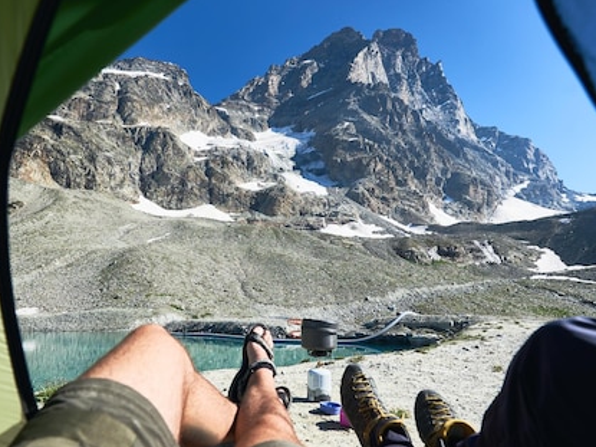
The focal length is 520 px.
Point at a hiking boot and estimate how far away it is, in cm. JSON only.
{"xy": [365, 408], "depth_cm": 146.1}
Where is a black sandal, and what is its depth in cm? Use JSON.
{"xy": [249, 368], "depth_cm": 161.9}
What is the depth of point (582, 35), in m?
0.914
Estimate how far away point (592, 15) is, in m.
0.888
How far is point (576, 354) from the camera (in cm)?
80.5
